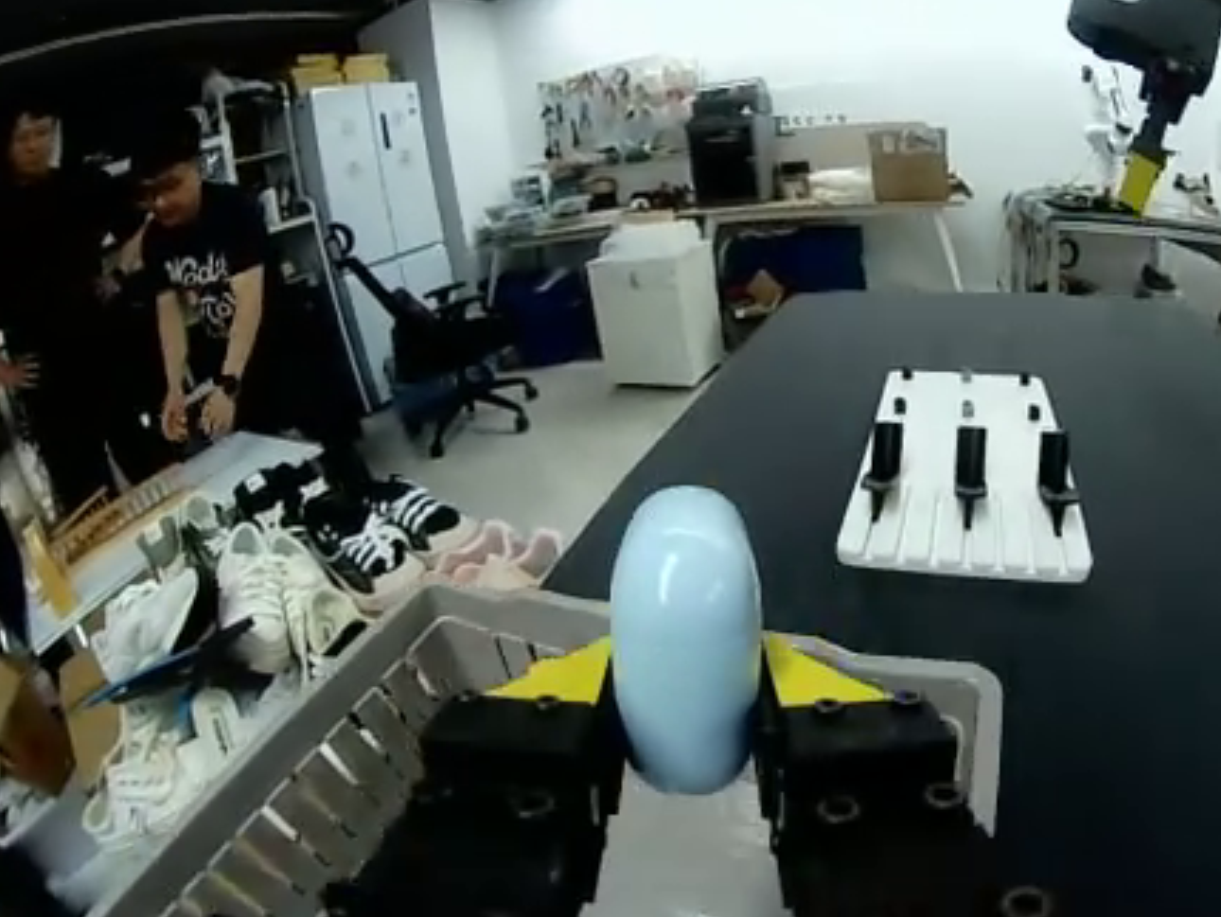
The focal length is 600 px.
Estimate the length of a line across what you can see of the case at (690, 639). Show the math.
Physical size ~ 2.2 cm
Edges: (610, 642), (758, 637)
Size in pixels = sqrt((758 - 610)**2 + (642 - 637)**2) = 148 px
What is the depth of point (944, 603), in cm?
29.9
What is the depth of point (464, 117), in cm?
330.0
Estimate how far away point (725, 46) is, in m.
2.991
